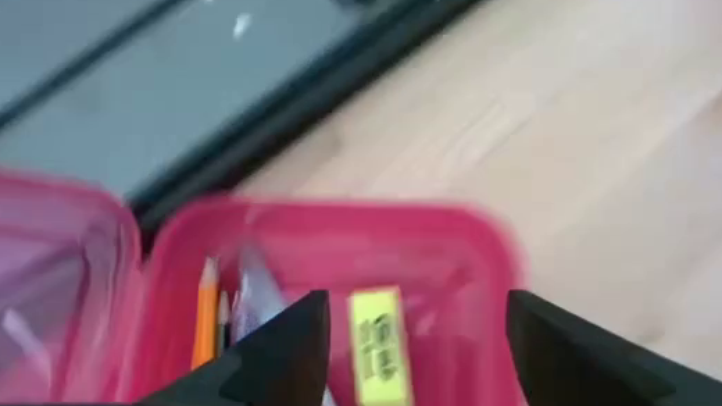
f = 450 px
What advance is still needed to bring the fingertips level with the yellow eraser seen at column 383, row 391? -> The yellow eraser seen at column 383, row 391 is 0.051 m ahead.
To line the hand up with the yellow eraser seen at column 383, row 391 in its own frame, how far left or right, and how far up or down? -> Move 0.009 m left and 0.066 m down.
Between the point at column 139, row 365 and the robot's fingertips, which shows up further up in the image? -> In the image, the robot's fingertips appear further up.
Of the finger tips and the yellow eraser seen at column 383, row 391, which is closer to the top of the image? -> The finger tips are nearer the top of the image than the yellow eraser seen at column 383, row 391.
